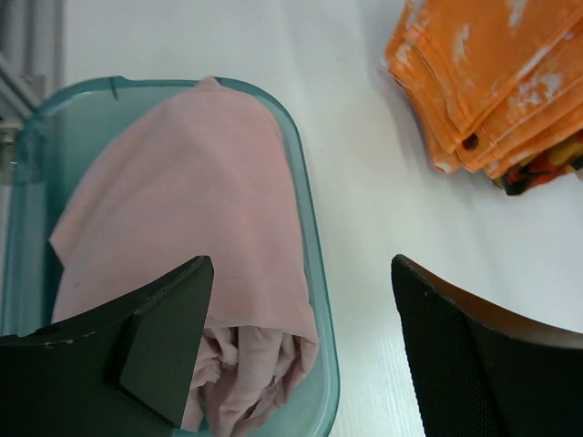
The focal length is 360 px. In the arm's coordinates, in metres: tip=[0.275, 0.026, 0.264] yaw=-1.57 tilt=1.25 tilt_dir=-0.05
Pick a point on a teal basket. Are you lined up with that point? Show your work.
Teal basket: pixel (312, 273)
Going straight down, the gripper lands at: (277, 296)
Gap right in the picture: about 0.040 m
Gap up in the picture: about 0.036 m
Picture right, in the arm's axes = (cos(yaw), sin(yaw)) = (cos(-1.57), sin(-1.57)) = (0.001, -1.000)
Picture up, in the arm's axes = (-sin(yaw), cos(yaw)) = (1.000, 0.001)
Move = gap right * picture right + gap up * picture up = 0.040 * (0.001, -1.000) + 0.036 * (1.000, 0.001) = (0.036, -0.040) m
Goal = tip + move = (0.275, 0.026) + (0.036, -0.040) = (0.311, -0.014) m
Length of the move = sqrt(0.036^2 + (-0.040)^2) = 0.054 m
Lined up (within 0.02 m)? 0.054 >= 0.02, so no
